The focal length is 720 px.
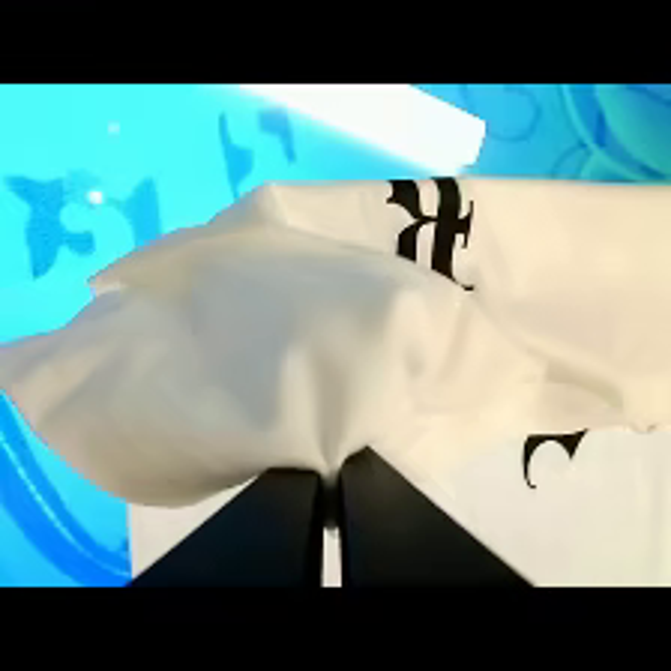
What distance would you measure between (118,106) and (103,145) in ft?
0.052

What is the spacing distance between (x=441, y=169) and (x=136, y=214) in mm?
138

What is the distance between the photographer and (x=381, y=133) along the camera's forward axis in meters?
0.312

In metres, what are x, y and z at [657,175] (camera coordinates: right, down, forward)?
(0.179, -0.090, 0.375)

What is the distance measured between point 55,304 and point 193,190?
69 millimetres

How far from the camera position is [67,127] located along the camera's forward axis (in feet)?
0.869

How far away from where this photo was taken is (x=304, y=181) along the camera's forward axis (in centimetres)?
30.1

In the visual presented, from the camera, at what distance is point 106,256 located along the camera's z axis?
0.276 metres

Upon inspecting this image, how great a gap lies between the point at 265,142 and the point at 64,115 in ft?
0.253

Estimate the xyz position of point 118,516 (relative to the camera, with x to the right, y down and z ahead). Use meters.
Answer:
(-0.080, 0.070, 0.296)

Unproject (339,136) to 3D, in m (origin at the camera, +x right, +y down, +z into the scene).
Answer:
(0.011, -0.089, 0.304)

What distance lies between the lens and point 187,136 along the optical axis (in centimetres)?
28.1

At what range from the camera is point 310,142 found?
300mm

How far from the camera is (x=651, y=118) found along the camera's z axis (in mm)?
368

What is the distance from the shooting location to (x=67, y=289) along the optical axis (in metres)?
0.272

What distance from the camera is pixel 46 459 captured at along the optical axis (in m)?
0.281

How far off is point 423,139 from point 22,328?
0.187 metres

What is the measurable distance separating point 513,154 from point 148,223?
0.175m
